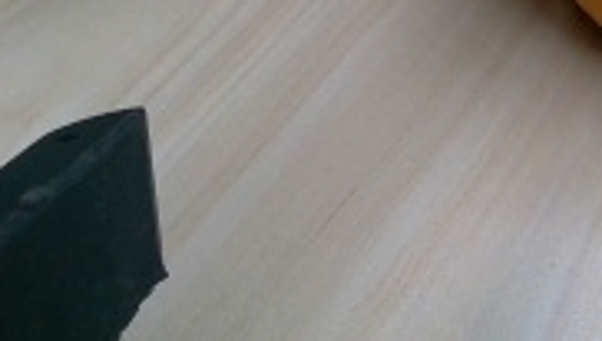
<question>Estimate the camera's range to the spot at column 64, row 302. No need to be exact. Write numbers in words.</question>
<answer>Eight centimetres</answer>
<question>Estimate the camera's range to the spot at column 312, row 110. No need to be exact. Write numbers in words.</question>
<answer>Nineteen centimetres</answer>
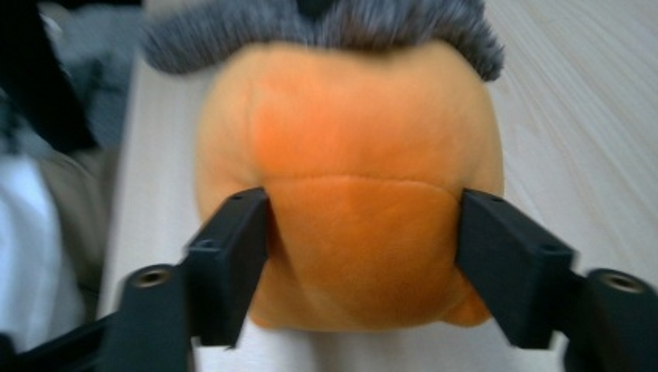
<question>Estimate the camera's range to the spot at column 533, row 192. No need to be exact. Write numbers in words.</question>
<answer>Nineteen centimetres</answer>
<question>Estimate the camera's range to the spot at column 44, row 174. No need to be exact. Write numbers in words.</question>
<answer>Twenty-nine centimetres</answer>
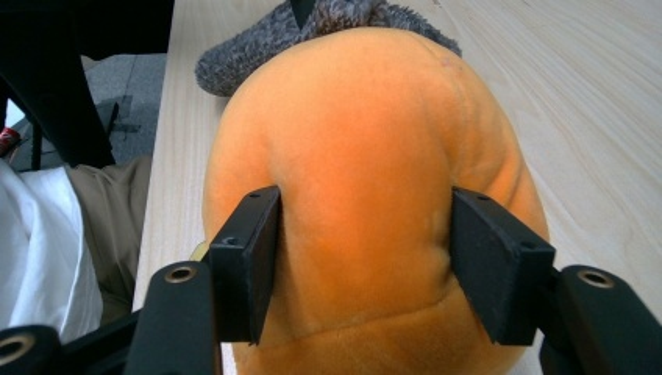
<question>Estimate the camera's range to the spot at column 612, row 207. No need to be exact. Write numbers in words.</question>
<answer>Eighteen centimetres</answer>
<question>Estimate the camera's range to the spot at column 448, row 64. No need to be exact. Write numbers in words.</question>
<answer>Ten centimetres</answer>
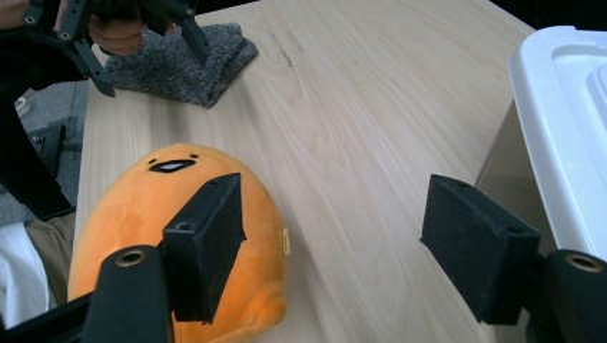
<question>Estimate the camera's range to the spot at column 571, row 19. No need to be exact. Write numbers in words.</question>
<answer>One hundred twenty-eight centimetres</answer>
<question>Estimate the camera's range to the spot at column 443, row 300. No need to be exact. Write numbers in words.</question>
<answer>Twenty-three centimetres</answer>
